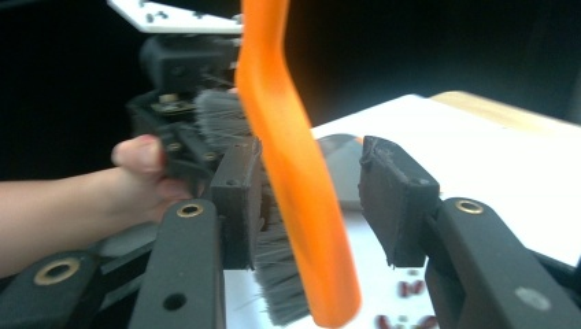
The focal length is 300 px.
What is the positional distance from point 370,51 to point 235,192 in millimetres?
1382

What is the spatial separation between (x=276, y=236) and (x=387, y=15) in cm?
136.6

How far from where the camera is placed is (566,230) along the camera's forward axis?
0.905ft

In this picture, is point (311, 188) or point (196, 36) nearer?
point (311, 188)

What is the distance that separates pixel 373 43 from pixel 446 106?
884 mm

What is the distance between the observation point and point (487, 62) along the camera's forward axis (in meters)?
1.246

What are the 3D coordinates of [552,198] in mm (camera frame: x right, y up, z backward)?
(276, -36, -311)

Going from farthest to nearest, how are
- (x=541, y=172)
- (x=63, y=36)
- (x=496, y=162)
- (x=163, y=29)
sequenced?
(x=63, y=36) → (x=496, y=162) → (x=541, y=172) → (x=163, y=29)

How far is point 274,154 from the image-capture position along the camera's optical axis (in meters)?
0.113

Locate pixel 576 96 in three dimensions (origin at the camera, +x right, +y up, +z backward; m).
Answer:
(1.100, 0.260, -1.139)

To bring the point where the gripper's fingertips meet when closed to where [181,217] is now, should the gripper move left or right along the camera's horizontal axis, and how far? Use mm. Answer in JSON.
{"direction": "left", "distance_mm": 34}

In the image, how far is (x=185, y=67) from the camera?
19.3cm

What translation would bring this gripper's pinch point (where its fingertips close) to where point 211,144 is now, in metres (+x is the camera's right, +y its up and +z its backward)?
(-0.054, 0.018, -0.059)

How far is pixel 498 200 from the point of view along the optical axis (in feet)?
1.056

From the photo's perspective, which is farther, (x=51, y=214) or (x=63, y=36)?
(x=63, y=36)

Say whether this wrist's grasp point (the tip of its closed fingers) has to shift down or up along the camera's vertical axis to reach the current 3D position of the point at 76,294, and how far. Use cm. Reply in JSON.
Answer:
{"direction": "down", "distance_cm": 1.7}

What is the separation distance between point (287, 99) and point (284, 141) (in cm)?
1.8

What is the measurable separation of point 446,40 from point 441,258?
59.15 inches

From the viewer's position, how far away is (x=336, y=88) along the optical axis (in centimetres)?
131.1

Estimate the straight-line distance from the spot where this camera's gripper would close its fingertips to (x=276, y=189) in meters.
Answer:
0.015

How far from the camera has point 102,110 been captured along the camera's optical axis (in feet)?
2.690

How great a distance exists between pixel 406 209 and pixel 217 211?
4.7 centimetres

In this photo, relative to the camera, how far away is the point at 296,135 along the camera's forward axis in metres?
0.114

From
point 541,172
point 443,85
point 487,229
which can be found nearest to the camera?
point 487,229

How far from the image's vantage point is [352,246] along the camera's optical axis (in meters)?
0.310

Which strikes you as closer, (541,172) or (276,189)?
(276,189)

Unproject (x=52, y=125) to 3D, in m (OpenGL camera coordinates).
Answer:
(-0.629, 0.103, -0.783)
